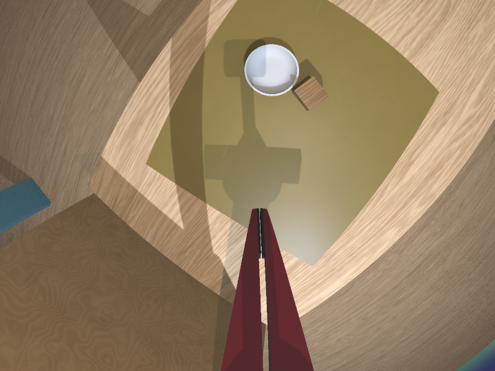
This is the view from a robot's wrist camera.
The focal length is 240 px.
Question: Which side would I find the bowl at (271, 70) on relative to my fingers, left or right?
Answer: Right.

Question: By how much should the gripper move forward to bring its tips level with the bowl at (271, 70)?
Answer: Around 29.3cm.

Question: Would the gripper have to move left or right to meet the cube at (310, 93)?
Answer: Right.

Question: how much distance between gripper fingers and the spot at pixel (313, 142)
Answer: Around 27.9cm.

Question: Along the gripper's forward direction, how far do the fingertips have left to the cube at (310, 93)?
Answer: Around 23.8cm.

